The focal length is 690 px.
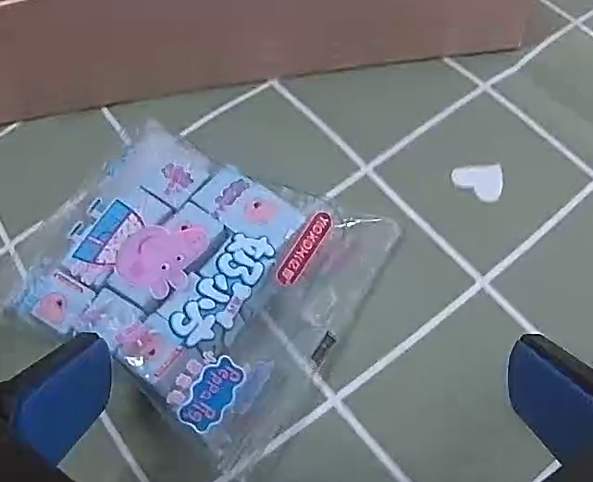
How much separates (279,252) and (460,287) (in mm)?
49

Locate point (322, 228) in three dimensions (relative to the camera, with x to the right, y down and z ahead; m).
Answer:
(0.007, -0.004, 0.190)

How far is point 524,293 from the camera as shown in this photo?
0.178 metres

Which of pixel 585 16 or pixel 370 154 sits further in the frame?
pixel 585 16

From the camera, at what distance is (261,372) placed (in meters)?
0.174

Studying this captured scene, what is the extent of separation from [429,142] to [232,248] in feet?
0.241

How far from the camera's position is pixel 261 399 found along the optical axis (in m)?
0.171

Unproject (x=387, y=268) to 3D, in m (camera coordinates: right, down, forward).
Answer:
(0.025, 0.008, 0.187)

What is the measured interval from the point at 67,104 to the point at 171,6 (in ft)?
0.182

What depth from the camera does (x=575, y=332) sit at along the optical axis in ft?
0.560

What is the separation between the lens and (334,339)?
17.7 centimetres

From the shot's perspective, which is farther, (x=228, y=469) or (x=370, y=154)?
(x=370, y=154)

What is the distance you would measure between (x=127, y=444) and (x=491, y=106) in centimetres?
14.9

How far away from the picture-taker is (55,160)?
21.9cm

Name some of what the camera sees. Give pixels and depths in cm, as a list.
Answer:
- pink box (224,18): 20.4 cm
- blue Peppa Pig candy pack (196,286): 16.9 cm

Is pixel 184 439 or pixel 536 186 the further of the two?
pixel 536 186

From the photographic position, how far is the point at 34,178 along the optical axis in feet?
0.708

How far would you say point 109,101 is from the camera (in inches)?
9.00
